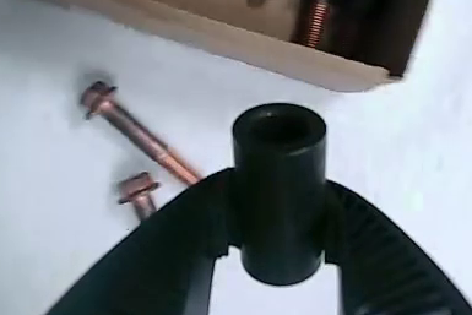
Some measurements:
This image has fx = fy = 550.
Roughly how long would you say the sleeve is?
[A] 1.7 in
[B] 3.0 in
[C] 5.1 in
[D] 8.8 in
A
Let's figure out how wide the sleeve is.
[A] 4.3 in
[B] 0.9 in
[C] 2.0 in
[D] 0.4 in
B
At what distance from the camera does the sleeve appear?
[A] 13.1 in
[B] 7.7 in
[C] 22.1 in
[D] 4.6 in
D
